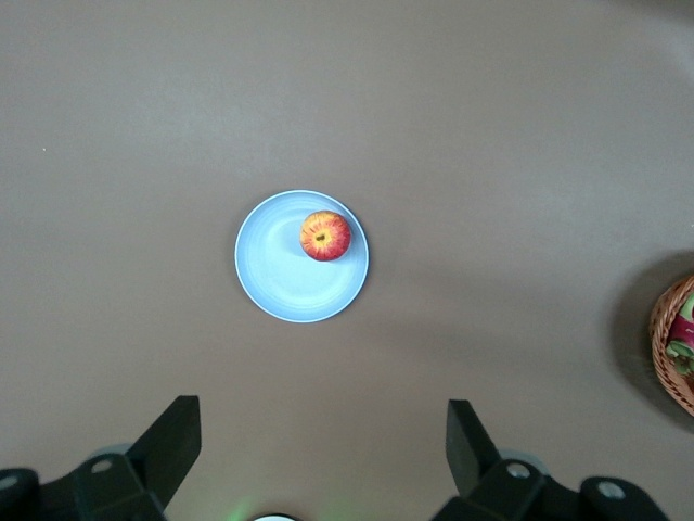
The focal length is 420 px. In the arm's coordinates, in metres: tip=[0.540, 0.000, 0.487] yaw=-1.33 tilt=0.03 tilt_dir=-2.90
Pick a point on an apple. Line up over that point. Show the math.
Apple: pixel (326, 236)
Where the gripper would land: (344, 266)
Gap right in the picture ~ -0.022 m
Gap up in the picture ~ 0.051 m
Picture right, in the arm's axes = (cos(yaw), sin(yaw)) = (cos(-1.33), sin(-1.33)) = (0.238, -0.971)
Picture up, in the arm's axes = (-sin(yaw), cos(yaw)) = (0.971, 0.238)
Move = gap right * picture right + gap up * picture up = -0.022 * (0.238, -0.971) + 0.051 * (0.971, 0.238) = (0.044, 0.034) m
Target = tip + move = (0.540, 0.000) + (0.044, 0.034) = (0.584, 0.034) m
Distance to move = sqrt(0.044**2 + 0.034**2) = 0.056 m
Lined up already (within 0.02 m)? 0.056 >= 0.02, so no
